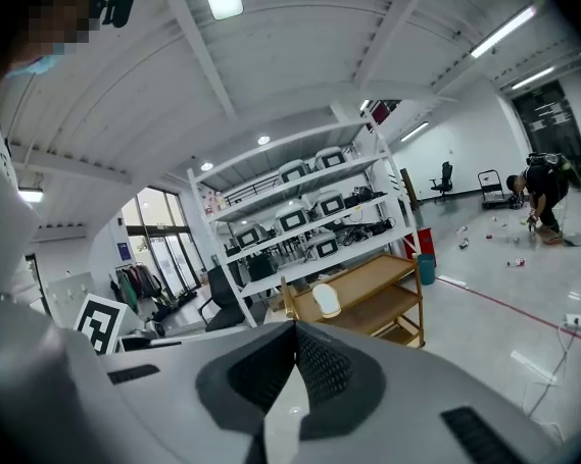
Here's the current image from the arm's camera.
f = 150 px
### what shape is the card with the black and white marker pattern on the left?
Flat and square

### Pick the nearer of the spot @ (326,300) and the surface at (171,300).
Pretty sure it's the spot @ (326,300).

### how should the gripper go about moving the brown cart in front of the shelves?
Take hold of its frame or an edge and push it slowly, keeping it clear of the shelves behind.

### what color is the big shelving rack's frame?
The shelving rack's frame is white.

